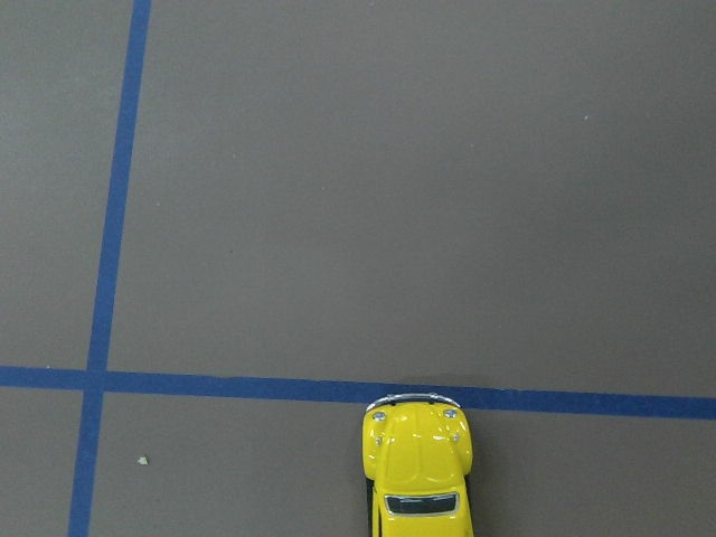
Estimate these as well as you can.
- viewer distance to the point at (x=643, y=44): 0.273 metres
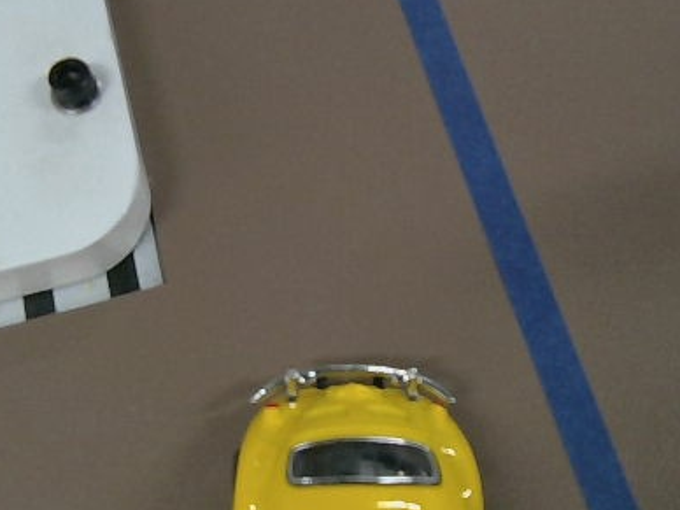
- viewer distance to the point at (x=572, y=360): 0.191 metres
